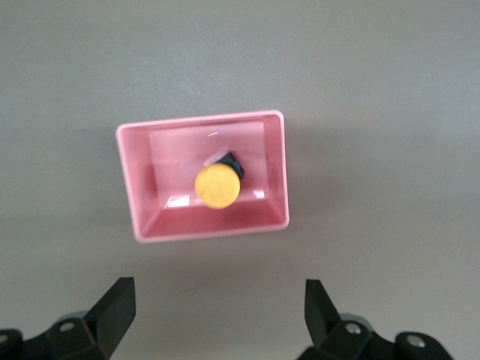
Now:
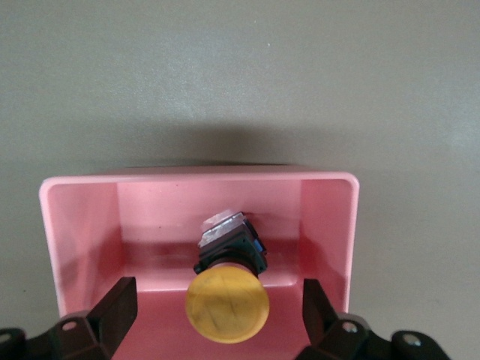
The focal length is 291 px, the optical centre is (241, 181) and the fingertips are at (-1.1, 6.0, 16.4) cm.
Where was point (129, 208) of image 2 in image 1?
[157, 153]
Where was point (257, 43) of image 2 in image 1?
[228, 42]
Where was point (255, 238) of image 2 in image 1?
[235, 161]
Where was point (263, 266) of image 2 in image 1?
[241, 175]
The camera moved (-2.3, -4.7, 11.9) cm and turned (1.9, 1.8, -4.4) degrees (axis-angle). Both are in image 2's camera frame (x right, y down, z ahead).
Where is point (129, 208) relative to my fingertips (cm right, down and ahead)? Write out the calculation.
Same point in image 1: (157, 153)
Lens distortion: small
Corrected for the turn = (157, 153) rotated by (-1.9, -1.8, 4.4) degrees = (149, 156)
Disparity in y = 156 − 208 = -52 px
Pixels from centre = 156 − 181 = -25 px
Depth = (focal length × move down − pixels from centre × move ahead) / disparity = (291 × (-4.7) − (-25) × 11.9) / (-52) = (-1367.7 − (-297.5)) / (-52) = -1070.2 / (-52) = 20.6 cm
Right of the camera = (x − centre x) × depth / focal length = (129 − 241) × 20.6 / 291 = -7.9 cm
Down from the camera = (y − centre y) × depth / focal length = (208 − 181) × 20.6 / 291 = 1.9 cm
From the fingertips = (right, down, depth) − fingertips = (-7.9, 1.9, 20.6) − (-1.1, 6.0, 16.4) = (-6.8, -4.1, 4.2) cm
If I closed now, would that point be between the fingertips? no
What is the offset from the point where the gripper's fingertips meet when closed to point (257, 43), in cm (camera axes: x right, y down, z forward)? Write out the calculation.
Same point in image 1: (228, 42)
Lens distortion: small
Corrected for the turn = (228, 42) rotated by (-1.9, -1.8, 4.4) degrees = (229, 53)
Disparity in x = 229 − 257 = -28 px
Pixels from centre = 229 − 241 = -12 px
Depth = (focal length × move right − pixels from centre × move ahead) / disparity = (291 × (-2.3) − (-12) × 11.9) / (-28) = (-669.3 − (-142.8)) / (-28) = -526.5 / (-28) = 18.8 cm
Right of the camera = (x − centre x) × depth / focal length = (257 − 241) × 18.8 / 291 = 1.0 cm
Down from the camera = (y − centre y) × depth / focal length = (43 − 181) × 18.8 / 291 = -8.9 cm
From the fingertips = (right, down, depth) − fingertips = (1.0, -8.9, 18.8) − (-1.1, 6.0, 16.4) = (2.1, -14.9, 2.4) cm
If I closed now, would that point be between the fingertips? no
